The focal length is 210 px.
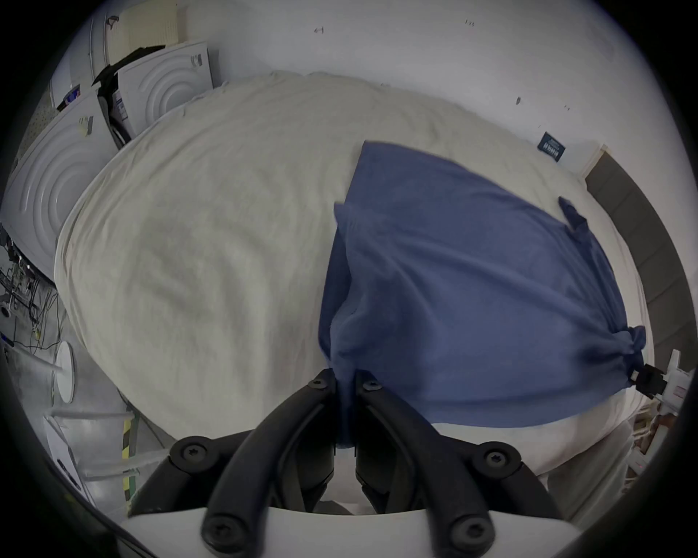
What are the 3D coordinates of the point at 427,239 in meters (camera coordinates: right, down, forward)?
(0.070, -0.037, 0.177)

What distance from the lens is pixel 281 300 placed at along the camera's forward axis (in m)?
0.14

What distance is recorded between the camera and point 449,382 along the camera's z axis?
0.435 ft

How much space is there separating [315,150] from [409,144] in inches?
5.66

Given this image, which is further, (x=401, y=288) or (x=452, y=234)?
(x=452, y=234)

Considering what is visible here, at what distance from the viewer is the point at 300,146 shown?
0.23 meters

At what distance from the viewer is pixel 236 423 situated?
101mm

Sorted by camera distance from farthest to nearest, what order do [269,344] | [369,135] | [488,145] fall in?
[488,145], [369,135], [269,344]

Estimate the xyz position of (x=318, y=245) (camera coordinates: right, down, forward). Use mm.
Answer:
(-25, -29, 166)

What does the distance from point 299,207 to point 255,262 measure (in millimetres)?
68

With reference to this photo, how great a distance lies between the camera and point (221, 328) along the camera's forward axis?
0.13m

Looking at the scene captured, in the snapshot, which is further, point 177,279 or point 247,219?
point 247,219

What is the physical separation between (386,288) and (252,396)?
11.9cm

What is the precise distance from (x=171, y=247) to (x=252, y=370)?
14.9cm

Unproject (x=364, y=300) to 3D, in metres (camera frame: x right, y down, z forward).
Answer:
(0.010, 0.013, 0.138)

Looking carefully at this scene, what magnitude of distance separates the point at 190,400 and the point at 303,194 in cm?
20.5

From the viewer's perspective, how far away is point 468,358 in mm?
139

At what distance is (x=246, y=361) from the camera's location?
0.12m

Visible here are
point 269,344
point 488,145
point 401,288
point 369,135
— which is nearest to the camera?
point 269,344

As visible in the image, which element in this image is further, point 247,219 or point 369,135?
point 369,135

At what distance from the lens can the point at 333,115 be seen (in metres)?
0.30

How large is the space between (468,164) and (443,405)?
333 mm

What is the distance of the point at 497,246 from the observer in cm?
18.9
